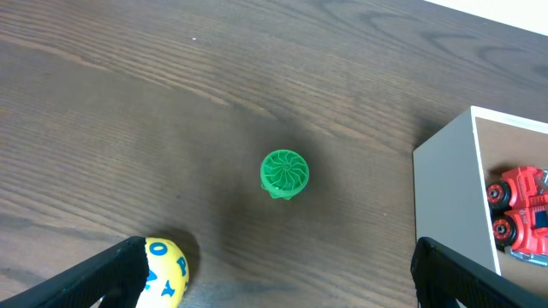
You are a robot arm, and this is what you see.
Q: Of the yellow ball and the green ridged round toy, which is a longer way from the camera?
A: green ridged round toy
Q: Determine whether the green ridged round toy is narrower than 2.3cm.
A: No
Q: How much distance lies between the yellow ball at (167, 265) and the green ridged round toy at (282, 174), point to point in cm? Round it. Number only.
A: 14
